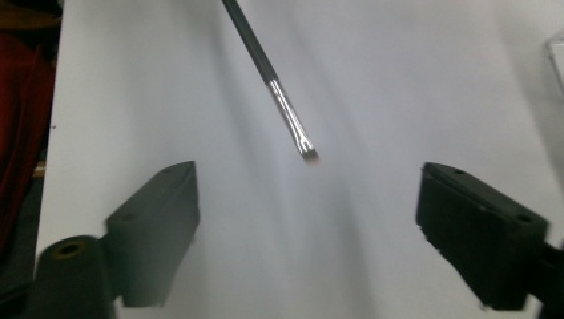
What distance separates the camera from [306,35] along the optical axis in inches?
7.29

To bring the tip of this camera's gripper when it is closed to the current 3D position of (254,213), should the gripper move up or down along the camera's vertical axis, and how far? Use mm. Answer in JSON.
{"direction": "down", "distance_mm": 23}

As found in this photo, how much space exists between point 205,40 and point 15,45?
0.717 feet

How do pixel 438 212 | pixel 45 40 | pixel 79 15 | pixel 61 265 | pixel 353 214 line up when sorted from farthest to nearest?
pixel 45 40, pixel 79 15, pixel 353 214, pixel 438 212, pixel 61 265

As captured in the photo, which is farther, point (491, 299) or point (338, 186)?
point (338, 186)

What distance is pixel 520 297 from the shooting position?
6.5 centimetres

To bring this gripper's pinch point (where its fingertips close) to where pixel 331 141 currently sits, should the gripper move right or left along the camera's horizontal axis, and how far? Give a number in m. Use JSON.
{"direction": "right", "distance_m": 0.020}

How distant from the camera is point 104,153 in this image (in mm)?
168

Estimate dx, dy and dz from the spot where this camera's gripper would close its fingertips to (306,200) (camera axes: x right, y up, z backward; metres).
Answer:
(0.005, -0.016, -0.047)

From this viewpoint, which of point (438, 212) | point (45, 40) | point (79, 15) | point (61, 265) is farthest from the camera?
point (45, 40)

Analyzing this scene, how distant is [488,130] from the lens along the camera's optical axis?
166mm

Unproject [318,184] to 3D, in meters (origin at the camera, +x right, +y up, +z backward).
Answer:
(0.021, -0.014, -0.161)

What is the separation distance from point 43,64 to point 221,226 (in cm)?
25.2

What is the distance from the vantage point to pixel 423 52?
0.180 m

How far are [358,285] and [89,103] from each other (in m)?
0.188

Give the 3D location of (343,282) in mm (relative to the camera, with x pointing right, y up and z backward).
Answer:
(32, -64, -148)

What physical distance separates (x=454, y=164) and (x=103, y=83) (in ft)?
0.708

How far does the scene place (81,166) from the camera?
0.166 meters

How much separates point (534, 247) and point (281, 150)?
12.1 centimetres

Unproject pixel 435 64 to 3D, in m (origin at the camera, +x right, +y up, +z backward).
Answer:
(0.095, 0.058, -0.178)

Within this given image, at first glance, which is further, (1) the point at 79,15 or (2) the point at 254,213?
(1) the point at 79,15

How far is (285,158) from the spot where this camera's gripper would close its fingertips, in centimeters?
5.4

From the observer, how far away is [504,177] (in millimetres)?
159

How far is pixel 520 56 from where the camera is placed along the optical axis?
17.8 cm

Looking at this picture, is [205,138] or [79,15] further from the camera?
[79,15]

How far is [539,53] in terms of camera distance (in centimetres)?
17.8

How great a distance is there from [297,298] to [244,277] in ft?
0.096
